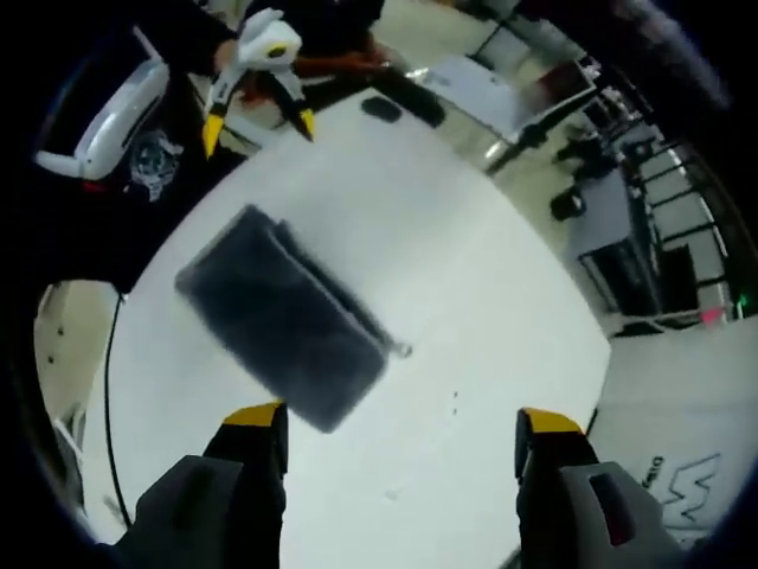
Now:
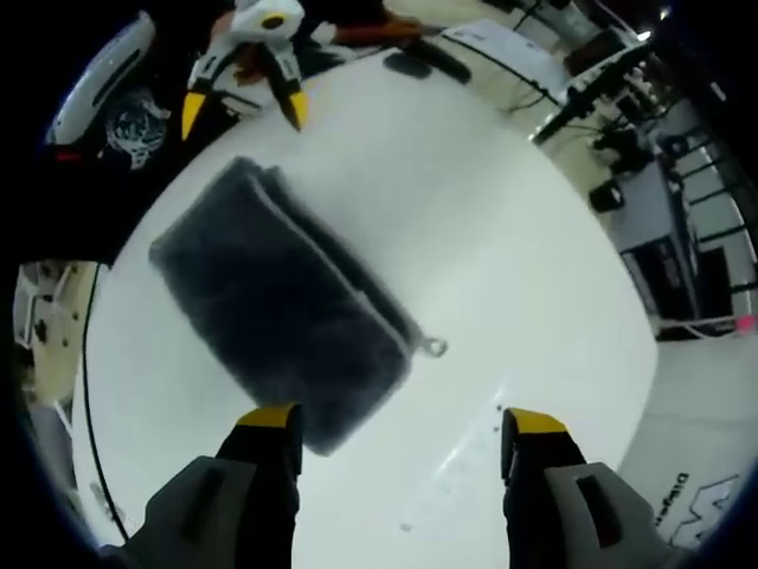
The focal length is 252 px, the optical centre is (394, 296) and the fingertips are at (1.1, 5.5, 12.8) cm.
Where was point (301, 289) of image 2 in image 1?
[306, 312]
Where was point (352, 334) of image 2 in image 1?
[344, 344]
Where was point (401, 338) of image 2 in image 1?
[380, 345]
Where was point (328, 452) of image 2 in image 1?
[330, 430]
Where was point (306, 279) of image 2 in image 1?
[310, 304]
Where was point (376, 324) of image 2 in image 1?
[361, 336]
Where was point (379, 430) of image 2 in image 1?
[364, 416]
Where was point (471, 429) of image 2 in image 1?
[440, 415]
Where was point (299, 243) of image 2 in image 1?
[304, 278]
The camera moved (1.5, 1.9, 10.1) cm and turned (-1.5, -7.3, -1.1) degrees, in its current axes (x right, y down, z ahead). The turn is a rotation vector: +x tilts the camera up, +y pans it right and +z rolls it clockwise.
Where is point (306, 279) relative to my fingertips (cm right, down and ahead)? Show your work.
In image 1: (310, 304)
Lens distortion: small
With the camera's turn undone = (310, 304) rotated by (1.5, 7.3, 1.1) degrees = (344, 296)
Parallax in x = 344 − 306 = 38 px
Pixels from centre = 344 − 394 = -50 px
Depth = (focal length × move right − pixels from centre × move ahead) / parallax = (252 × 1.5 − (-50) × 10.1) / 38 = (378 − (-505)) / 38 = 883 / 38 = 23.2 cm
Right of the camera ≈ -8.5 cm
Down from the camera ≈ -1.7 cm
From the fingertips = (right, down, depth) − fingertips = (-8.5, -1.7, 23.2) − (1.1, 5.5, 12.8) = (-9.6, -7.2, 10.4) cm
Is that point where the fingertips would close? no
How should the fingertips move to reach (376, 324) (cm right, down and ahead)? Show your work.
In image 1: (361, 336)
Lens distortion: too large to triangulate
Depth ≈ 24.8 cm
Right of the camera = (x − centre x) × depth / focal length = (376 − 394) × 24.8 / 252 = -1.8 cm
Down from the camera = (y − centre y) × depth / focal length = (324 − 296) × 24.8 / 252 = 2.8 cm
From the fingertips = (right, down, depth) − fingertips = (-1.8, 2.8, 24.8) − (1.1, 5.5, 12.8) = (-2.9, -2.7, 12.0) cm
Is that point where the fingertips would close? no
